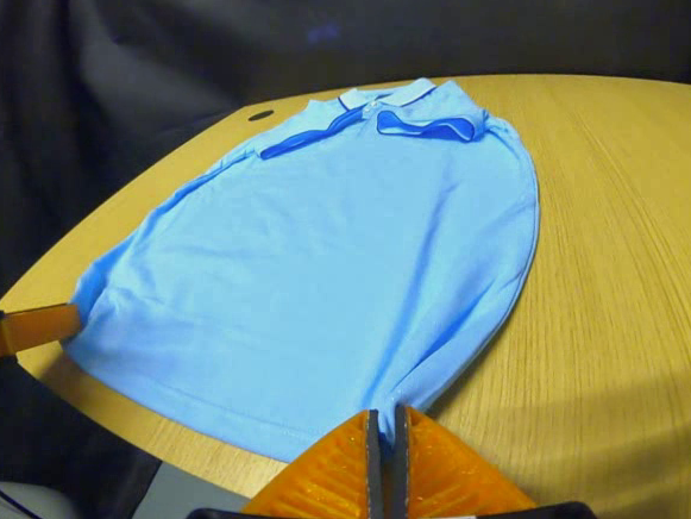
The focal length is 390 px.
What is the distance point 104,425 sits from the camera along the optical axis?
0.19 metres

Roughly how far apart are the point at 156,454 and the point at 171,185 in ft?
1.40

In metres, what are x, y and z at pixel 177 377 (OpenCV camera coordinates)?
(-0.104, 0.081, 0.208)

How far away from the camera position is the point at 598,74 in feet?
1.76

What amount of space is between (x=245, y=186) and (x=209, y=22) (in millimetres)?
568

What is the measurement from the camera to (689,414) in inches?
4.08

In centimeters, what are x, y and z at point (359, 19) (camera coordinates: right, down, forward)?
(1.3, -52.0, 59.7)

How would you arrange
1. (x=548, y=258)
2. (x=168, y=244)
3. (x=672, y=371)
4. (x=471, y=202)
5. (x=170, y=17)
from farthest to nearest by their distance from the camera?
(x=170, y=17) > (x=168, y=244) > (x=471, y=202) > (x=548, y=258) > (x=672, y=371)

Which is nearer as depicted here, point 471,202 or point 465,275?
point 465,275

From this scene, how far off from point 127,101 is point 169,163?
37.8 centimetres

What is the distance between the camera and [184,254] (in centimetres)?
31.9

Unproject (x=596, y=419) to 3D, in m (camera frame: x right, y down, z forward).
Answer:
(0.106, 0.080, 0.125)

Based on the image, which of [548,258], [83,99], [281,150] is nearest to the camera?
[548,258]

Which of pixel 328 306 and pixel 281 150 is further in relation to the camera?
pixel 281 150

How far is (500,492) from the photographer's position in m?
0.08

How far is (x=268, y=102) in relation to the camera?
76.9cm

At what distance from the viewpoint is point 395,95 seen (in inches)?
21.39

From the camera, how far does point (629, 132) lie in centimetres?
31.6

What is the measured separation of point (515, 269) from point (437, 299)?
0.169 feet

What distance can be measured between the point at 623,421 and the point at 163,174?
2.101 ft

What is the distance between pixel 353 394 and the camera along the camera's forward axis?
0.573ft

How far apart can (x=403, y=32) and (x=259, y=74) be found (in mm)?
325
